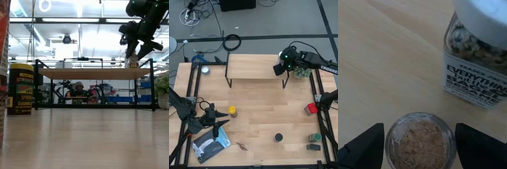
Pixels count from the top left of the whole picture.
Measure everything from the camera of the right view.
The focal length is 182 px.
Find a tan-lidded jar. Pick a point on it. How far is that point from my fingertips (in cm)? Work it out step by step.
Where the fingertips would meet: at (419, 129), depth ≈ 10.9 cm
Tan-lidded jar: at (421, 148), depth ≈ 9.3 cm
Ahead = object depth − fingertip depth = 9.3 − 10.9 = -1.6 cm
Right of the fingertips ≈ -0.1 cm
Down from the fingertips ≈ 0.7 cm
Straight-line distance = √(ahead² + right² + down²) = √((-1.6)² + (-0.1)² + 0.7²) = 1.7 cm
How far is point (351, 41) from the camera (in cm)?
18.6
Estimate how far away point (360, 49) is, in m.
0.182
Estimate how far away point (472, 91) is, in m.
0.111
